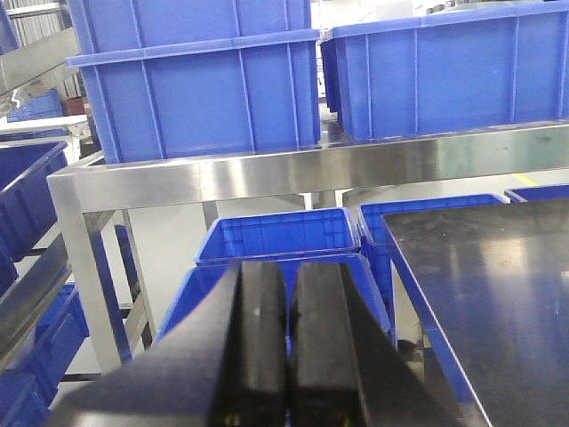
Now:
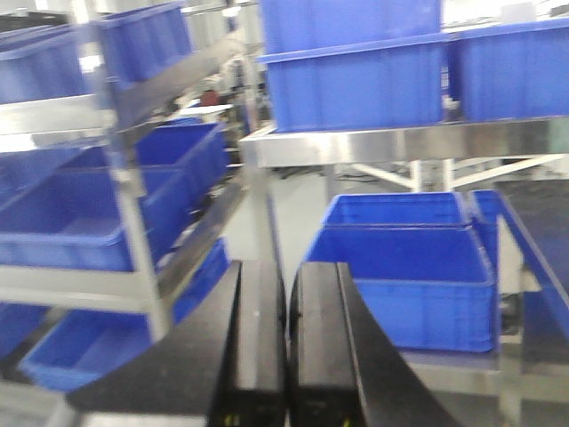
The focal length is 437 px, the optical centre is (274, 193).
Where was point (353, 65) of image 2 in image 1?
[201, 70]
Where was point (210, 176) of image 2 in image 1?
[49, 214]
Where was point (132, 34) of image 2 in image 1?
out of view
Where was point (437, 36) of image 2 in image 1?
[305, 34]
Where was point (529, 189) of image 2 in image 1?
[426, 227]
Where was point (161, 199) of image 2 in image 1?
out of view
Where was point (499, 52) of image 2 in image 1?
[379, 55]
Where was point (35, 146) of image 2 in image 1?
out of view
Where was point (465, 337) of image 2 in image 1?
hidden
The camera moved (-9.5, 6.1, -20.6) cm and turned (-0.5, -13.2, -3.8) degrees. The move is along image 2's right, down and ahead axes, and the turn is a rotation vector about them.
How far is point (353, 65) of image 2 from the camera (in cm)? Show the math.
Match in image 1: (201, 70)
Lens distortion: small
With the camera's turn undone = (201, 70) rotated by (0.5, 13.2, 3.8) degrees = (311, 66)
Parallax in x = 311 - 353 = -42 px
Pixels from centre = 311 - 274 = 37 px
Depth = (focal length * move right - pixels from centre * move ahead) / parallax = (437 * (-9.5) - 37 * (-20.6)) / (-42) = (-4151.5 - (-762.2)) / (-42) = -3389.3 / (-42) = 80.7 cm
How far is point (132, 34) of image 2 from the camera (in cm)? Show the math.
Match in image 1: out of view, so can't triangulate
Estimated depth ~ 117.8 cm
